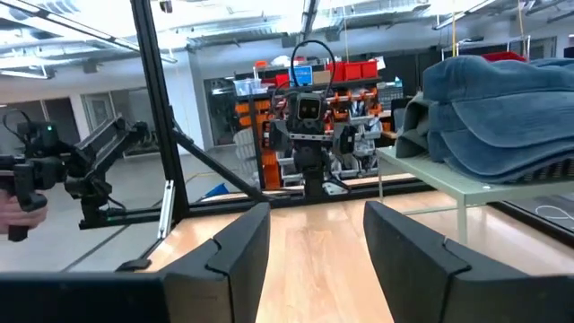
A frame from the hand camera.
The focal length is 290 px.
The vector from the blue sign at (303,74) to the spot at pixel (451,277) has a length of 247.4 centimetres.
Taking depth into account, the spot at pixel (91,143) and the spot at pixel (374,116) are 213.8 centimetres apart.
In this image, the depth of the blue sign at (303,74) is roughly 240.8 centimetres.
Measured from the camera, the spot at pixel (451,277) is 5.7 centimetres away.
The camera sees the spot at pixel (402,153) at a depth of 49.4 centimetres.
Along the camera's viewing axis, the spot at pixel (352,289) is 41.2 centimetres out.
The distance separating the spot at pixel (352,289) and the spot at pixel (151,240) is roughly 48.8 centimetres.
